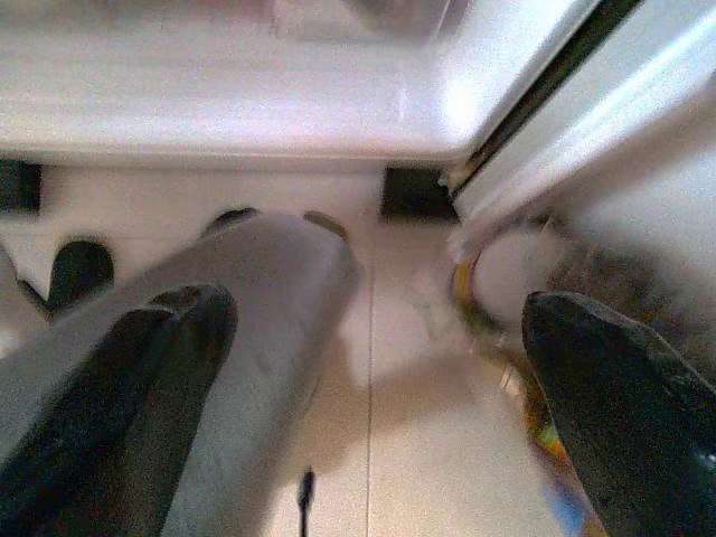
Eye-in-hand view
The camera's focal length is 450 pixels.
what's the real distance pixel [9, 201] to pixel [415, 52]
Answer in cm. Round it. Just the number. 48
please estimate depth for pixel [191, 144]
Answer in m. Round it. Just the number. 0.42
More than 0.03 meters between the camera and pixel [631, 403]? Yes
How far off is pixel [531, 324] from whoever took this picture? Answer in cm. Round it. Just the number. 10
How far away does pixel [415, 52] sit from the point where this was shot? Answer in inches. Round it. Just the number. 16
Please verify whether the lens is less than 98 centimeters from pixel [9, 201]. Yes
